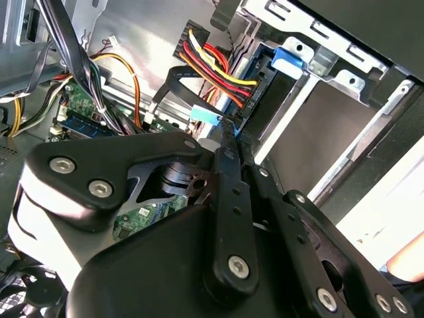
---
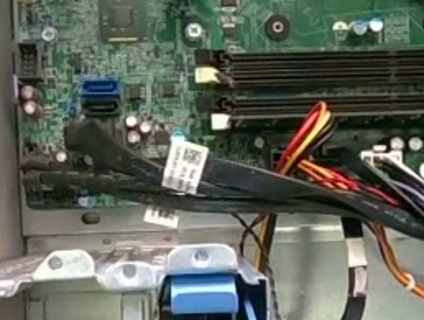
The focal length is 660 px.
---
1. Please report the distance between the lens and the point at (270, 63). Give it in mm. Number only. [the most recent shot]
301
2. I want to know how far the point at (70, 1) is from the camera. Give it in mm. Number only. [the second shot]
307
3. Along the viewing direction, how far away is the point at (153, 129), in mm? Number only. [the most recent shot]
303
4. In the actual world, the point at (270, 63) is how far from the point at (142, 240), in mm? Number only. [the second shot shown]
101
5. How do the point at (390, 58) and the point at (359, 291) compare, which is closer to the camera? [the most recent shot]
point at (359, 291)
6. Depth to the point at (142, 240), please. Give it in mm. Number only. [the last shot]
310
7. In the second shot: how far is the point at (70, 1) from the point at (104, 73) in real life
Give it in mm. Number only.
37
